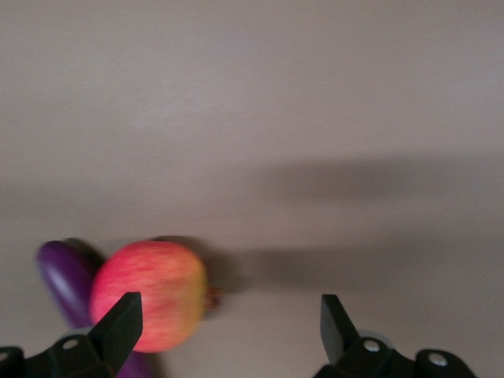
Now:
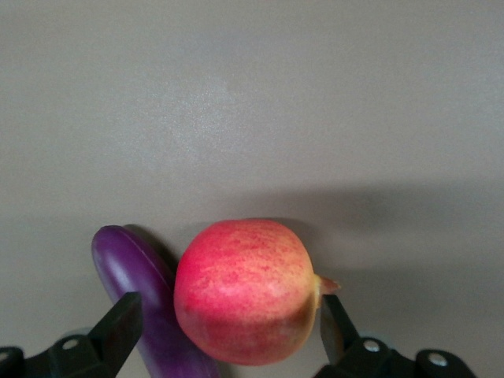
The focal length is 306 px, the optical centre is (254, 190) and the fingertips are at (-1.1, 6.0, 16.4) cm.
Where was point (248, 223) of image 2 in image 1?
[149, 247]
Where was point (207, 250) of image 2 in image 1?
[111, 270]
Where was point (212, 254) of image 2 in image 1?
[113, 274]
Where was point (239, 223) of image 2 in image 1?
[141, 247]
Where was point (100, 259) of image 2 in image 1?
[43, 271]
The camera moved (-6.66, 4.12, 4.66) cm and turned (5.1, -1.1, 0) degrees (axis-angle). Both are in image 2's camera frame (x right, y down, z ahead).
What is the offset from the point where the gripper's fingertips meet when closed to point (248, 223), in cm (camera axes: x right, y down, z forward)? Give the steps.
Match in image 1: (149, 247)
Lens distortion: small
With the camera's turn undone = (149, 247) rotated by (-5.1, 1.1, 0) degrees = (153, 275)
Parallax in x = 153 − 248 = -95 px
Pixels from centre = 153 − 254 = -101 px
Depth = (focal length × move right − pixels from centre × move ahead) ÷ parallax = (306 × (-6.66) − (-101) × 4.66) ÷ (-95) = (-2037.96 − (-470.66)) ÷ (-95) = -1567.3 ÷ (-95) = 16.5 cm
Right of the camera = (x − centre x) × depth ÷ focal length = (248 − 254) × 16.5 ÷ 306 = -0.3 cm
Down from the camera = (y − centre y) × depth ÷ focal length = (223 − 190) × 16.5 ÷ 306 = 1.8 cm
Offset = (right, down, depth) − fingertips = (-0.3, 1.8, 16.5) − (-1.1, 6.0, 16.4) = (0.8, -4.2, 0.1) cm
Would closing now pinch that exact spot? no
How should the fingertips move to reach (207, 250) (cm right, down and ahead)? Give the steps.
Match in image 1: (111, 270)
Lens distortion: small
With the camera's turn undone = (111, 270) rotated by (-5.1, 1.1, 0) degrees = (114, 299)
Parallax in x = 114 − 207 = -93 px
Pixels from centre = 114 − 254 = -140 px
Depth = (focal length × move right − pixels from centre × move ahead) ÷ parallax = (306 × (-6.66) − (-140) × 4.66) ÷ (-93) = (-2037.96 − (-652.4)) ÷ (-93) = -1385.56 ÷ (-93) = 14.9 cm
Right of the camera = (x − centre x) × depth ÷ focal length = (207 − 254) × 14.9 ÷ 306 = -2.3 cm
Down from the camera = (y − centre y) × depth ÷ focal length = (250 − 190) × 14.9 ÷ 306 = 2.9 cm
Offset = (right, down, depth) − fingertips = (-2.3, 2.9, 14.9) − (-1.1, 6.0, 16.4) = (-1.2, -3.1, -1.5) cm
Would closing now pinch that exact spot? no
